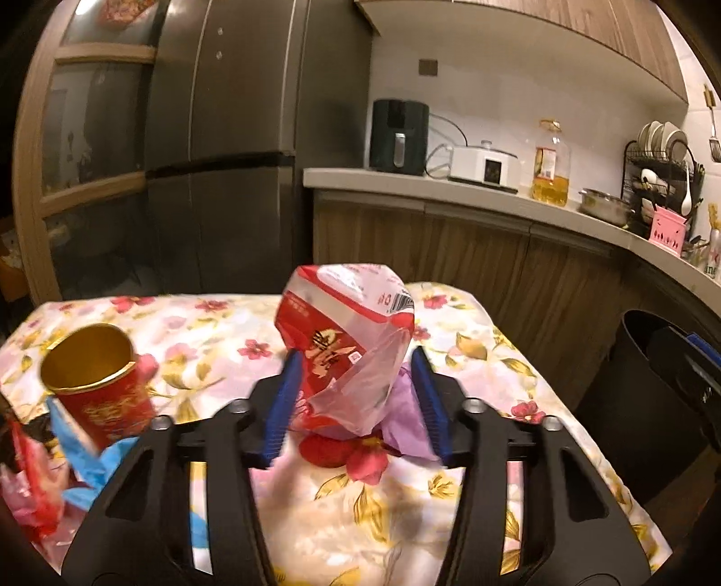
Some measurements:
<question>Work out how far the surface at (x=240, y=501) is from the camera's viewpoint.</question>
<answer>Somewhere near 1.6 inches.</answer>
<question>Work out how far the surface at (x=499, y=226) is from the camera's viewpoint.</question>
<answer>Somewhere near 24.7 inches.</answer>
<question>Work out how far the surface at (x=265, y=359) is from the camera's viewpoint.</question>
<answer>Somewhere near 9.1 inches.</answer>
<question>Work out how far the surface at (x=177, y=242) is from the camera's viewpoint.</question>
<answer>Somewhere near 32.9 inches.</answer>
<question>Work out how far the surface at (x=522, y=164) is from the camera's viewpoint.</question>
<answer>Somewhere near 37.7 inches.</answer>
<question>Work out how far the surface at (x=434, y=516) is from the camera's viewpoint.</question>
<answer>Somewhere near 4.4 inches.</answer>
